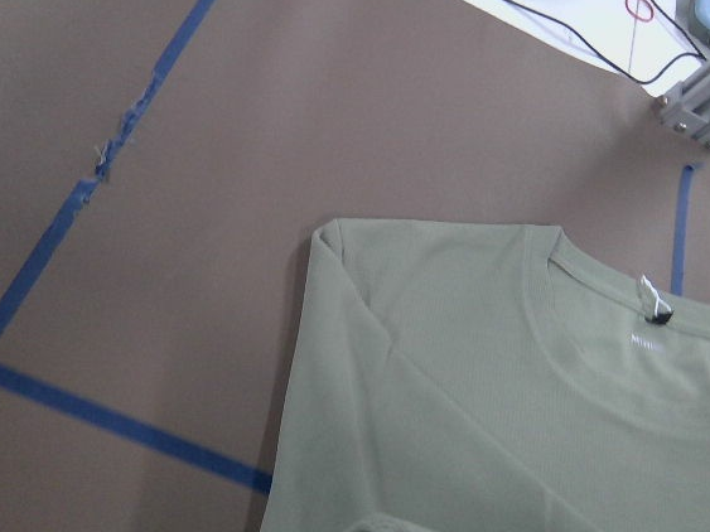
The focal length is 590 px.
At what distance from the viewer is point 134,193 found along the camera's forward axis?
344 millimetres

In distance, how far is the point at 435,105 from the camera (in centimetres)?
44.1

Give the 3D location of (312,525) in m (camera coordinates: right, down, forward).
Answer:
(-0.022, 0.133, 0.299)

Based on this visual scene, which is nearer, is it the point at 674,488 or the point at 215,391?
the point at 215,391

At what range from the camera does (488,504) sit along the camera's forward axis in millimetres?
332

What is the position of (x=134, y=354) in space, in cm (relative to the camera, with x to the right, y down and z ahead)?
(-11.7, 4.7, 30.8)

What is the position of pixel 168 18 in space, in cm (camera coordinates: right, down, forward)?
(-12.7, -16.9, 40.0)

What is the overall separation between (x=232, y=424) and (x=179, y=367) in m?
0.042

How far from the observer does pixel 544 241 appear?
419 mm

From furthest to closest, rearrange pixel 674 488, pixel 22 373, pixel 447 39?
pixel 447 39 → pixel 674 488 → pixel 22 373

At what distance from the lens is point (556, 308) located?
0.401 metres

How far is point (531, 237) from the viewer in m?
0.416

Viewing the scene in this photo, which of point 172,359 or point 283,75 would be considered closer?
point 172,359

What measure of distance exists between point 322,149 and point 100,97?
14.2 cm

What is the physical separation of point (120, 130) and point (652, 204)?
39.5 centimetres

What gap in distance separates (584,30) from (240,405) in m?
0.618

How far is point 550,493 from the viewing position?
1.135 feet

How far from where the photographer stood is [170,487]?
28.9 cm

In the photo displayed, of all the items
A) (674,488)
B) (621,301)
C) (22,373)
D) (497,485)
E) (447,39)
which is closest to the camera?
(22,373)

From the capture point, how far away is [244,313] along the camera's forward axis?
0.335m

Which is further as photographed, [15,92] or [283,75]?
[283,75]

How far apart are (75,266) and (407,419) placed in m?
0.205

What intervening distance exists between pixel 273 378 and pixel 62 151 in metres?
0.181
